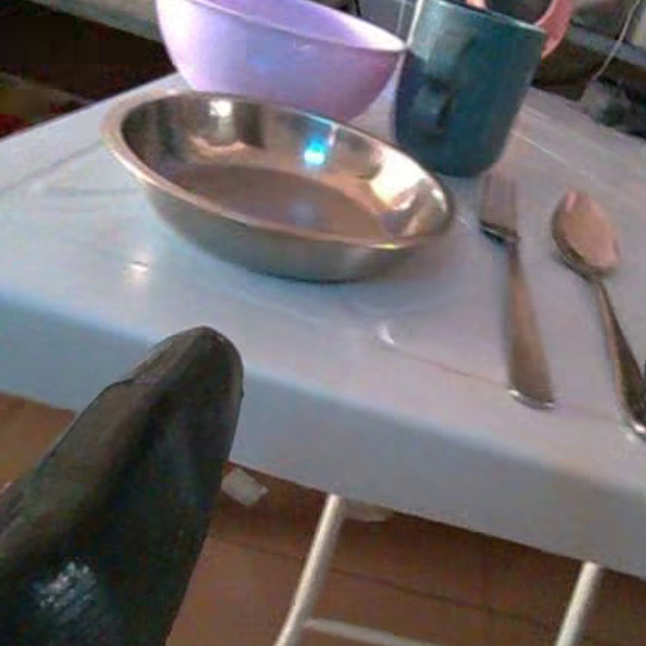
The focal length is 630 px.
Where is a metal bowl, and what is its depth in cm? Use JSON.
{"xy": [289, 193], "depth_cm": 27.9}
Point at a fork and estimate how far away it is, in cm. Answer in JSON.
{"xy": [497, 208], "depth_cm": 34.4}
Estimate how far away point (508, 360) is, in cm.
22.1
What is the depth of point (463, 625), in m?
0.87
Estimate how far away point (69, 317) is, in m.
0.17
